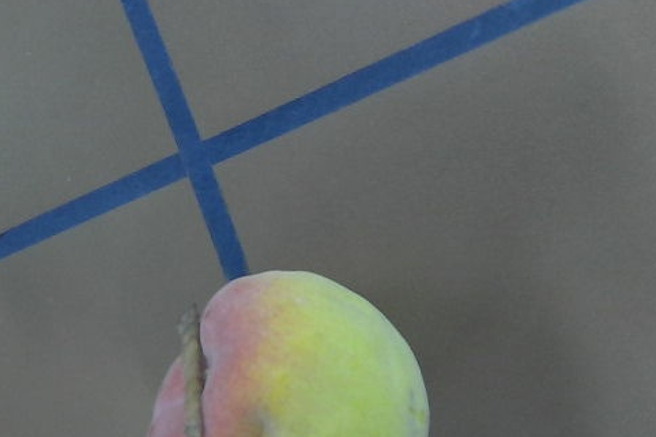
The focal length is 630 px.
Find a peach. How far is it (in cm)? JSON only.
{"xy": [300, 422], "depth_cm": 15.1}
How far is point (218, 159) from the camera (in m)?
0.235
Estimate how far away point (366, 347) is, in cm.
16.6
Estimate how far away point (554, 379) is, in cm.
20.4
